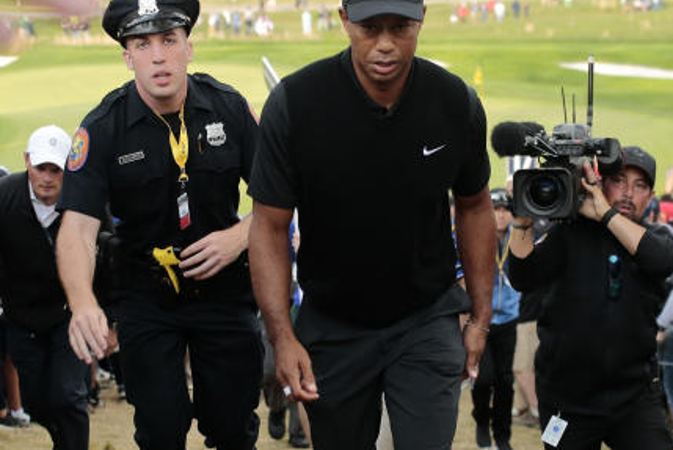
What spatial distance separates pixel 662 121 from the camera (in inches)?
1133

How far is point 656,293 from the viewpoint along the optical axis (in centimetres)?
665

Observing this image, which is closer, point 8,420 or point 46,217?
point 46,217

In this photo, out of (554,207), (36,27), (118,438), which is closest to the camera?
(36,27)

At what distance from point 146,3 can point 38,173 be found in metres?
2.67

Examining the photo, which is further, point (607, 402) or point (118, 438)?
point (118, 438)

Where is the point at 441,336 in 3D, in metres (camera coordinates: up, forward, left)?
(-0.41, 5.17, -0.38)

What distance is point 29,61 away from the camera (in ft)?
77.9

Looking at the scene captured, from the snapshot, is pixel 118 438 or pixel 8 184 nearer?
pixel 8 184

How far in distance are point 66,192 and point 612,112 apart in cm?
2500

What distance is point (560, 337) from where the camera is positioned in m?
6.65

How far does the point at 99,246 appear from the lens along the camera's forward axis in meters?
5.94

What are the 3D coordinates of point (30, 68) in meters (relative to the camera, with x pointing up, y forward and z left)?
(2.64, 24.28, 5.15)

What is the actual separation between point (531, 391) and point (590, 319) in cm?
744

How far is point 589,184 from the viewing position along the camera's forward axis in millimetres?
6440

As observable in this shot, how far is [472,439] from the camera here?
13092 millimetres

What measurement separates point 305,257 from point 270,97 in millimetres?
602

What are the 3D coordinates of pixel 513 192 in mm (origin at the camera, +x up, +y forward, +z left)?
(145, 6257, -779)

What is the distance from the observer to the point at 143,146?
18.8ft

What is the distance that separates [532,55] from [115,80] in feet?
33.6

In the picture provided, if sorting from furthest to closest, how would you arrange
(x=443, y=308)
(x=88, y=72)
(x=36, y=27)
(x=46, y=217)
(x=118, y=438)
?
(x=88, y=72)
(x=118, y=438)
(x=46, y=217)
(x=443, y=308)
(x=36, y=27)

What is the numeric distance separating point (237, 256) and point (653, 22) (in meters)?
30.8

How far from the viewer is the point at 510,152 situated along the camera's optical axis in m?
5.83
